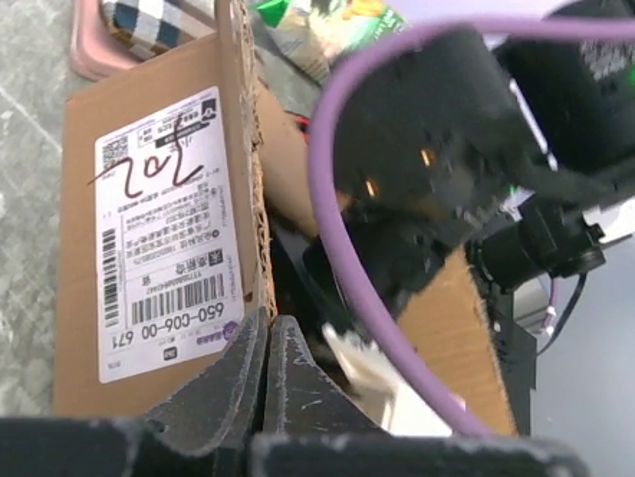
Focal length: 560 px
How far back from the lens is the surface at [583, 160]?
=> roughly 23.4 cm
Could you estimate how far the surface at [595, 263] is from the camera?
=> roughly 55.0 cm
Along the viewing direction, how far away is the surface at [244, 329]?
=> roughly 12.6 cm
Measure how far the surface at [595, 263] and the surface at [414, 198] are from each other.
=> roughly 40.8 cm
Of the two, the surface at [326, 388] and the surface at [148, 158], which one is farther back?
=> the surface at [148, 158]
How far does the surface at [589, 17] sit from the surface at [244, 329]?
=> roughly 19.9 cm
Compute the norm of the vector from the surface at [148, 158] to the surface at [583, 160].
=> roughly 17.7 cm
Quick one: depth of the surface at [414, 198]?
=> roughly 21.7 cm
